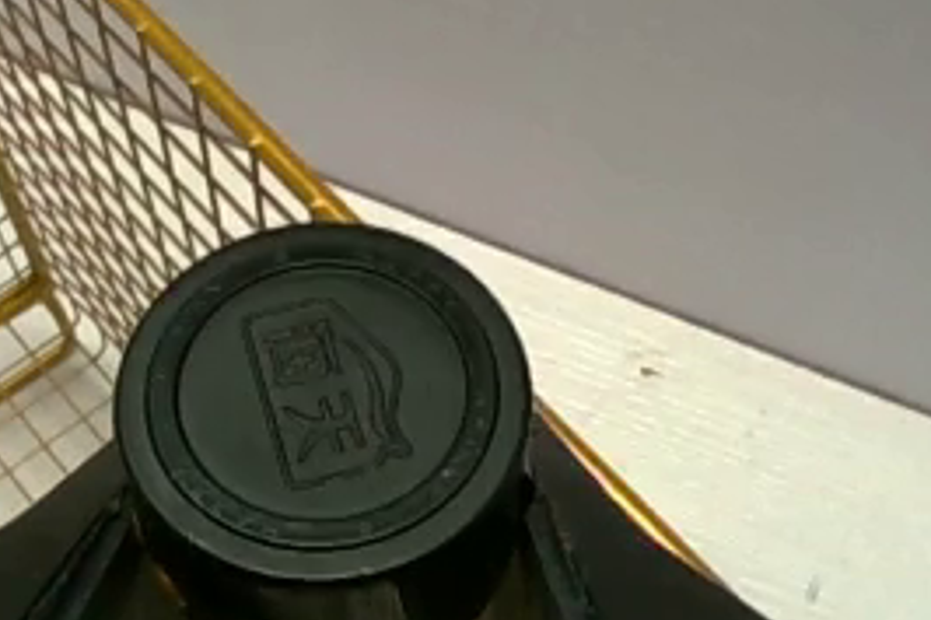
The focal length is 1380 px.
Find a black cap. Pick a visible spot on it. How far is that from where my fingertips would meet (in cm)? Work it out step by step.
Where the fingertips would meet: at (345, 443), depth ≈ 14.9 cm
Black cap: at (320, 394), depth ≈ 10.5 cm
Forward = object depth - fingertip depth = 10.5 - 14.9 = -4.4 cm
Right of the fingertips ≈ 0.0 cm
Down from the fingertips ≈ -0.9 cm
Total distance = sqrt(forward^2 + right^2 + down^2) = sqrt((-4.4)^2 + 0.0^2 + (-0.9)^2) = 4.5 cm
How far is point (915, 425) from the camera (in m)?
0.413
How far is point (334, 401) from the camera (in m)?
0.105
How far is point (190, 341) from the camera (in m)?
0.109
